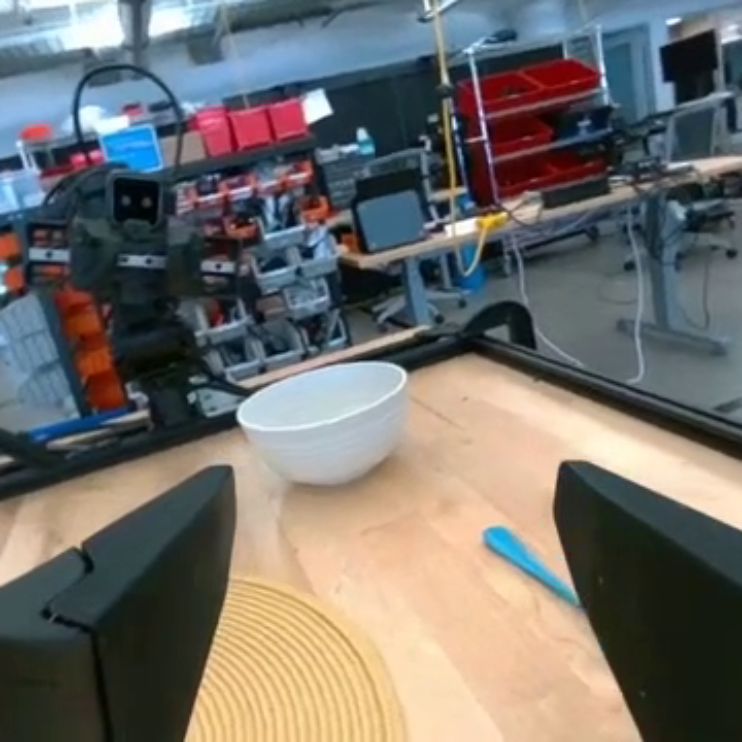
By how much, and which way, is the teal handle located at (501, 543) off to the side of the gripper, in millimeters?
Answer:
Estimate: 98 mm to the right.
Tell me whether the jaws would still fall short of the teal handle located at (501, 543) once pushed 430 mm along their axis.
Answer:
No.
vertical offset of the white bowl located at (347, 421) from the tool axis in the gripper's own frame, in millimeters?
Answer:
For the arm to point straight at the white bowl located at (347, 421), its up/down shift in gripper coordinates is 155 mm down.
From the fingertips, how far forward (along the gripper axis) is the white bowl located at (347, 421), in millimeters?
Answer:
Roughly 367 mm ahead of the tips.
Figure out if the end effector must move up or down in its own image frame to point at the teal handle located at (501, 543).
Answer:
Head down to aim at the teal handle located at (501, 543).
